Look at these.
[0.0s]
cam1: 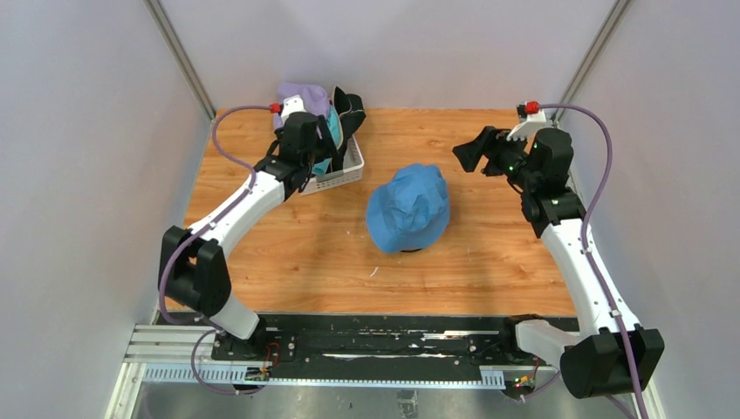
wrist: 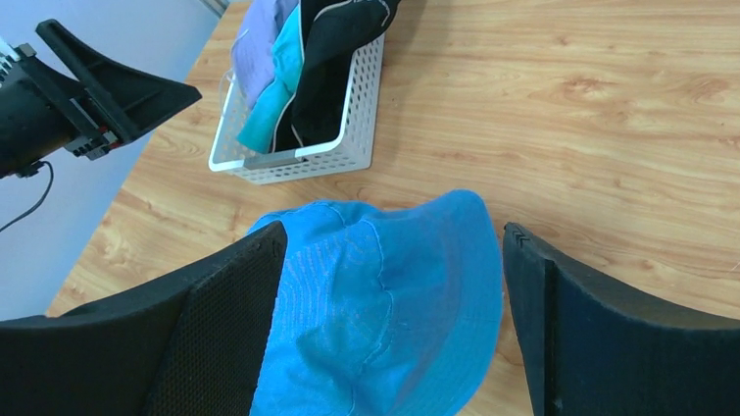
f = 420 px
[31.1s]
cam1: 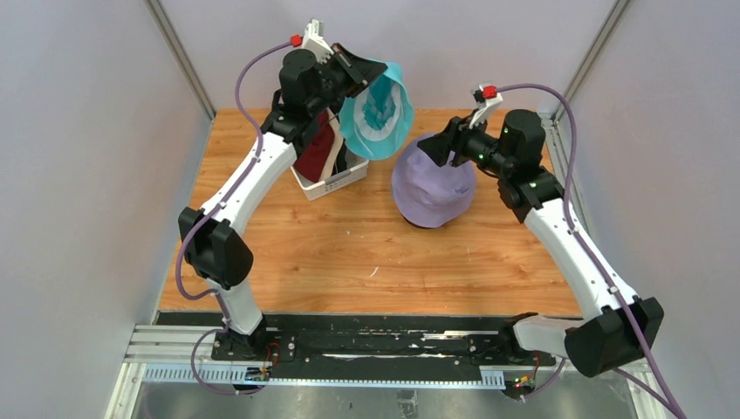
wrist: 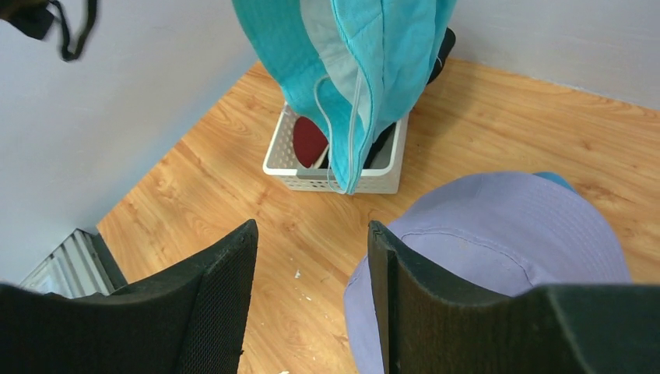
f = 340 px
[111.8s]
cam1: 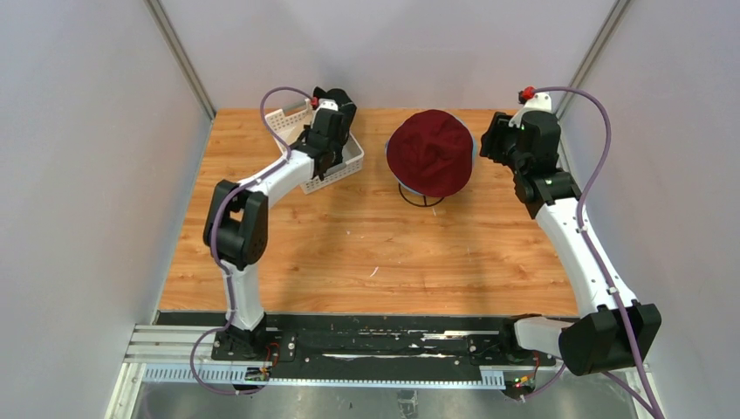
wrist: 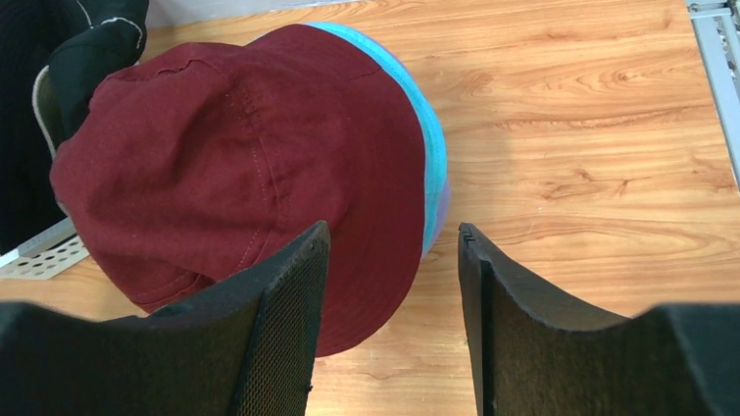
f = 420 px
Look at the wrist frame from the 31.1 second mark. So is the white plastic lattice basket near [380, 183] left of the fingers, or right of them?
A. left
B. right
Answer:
B. right
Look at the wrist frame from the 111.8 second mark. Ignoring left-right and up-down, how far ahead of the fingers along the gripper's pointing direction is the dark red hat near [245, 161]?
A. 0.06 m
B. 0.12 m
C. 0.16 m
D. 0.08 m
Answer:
A. 0.06 m
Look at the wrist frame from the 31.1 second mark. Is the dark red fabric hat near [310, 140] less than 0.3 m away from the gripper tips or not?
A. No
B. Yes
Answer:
A. No
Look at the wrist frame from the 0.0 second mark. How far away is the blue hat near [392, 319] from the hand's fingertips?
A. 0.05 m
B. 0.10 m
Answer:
B. 0.10 m
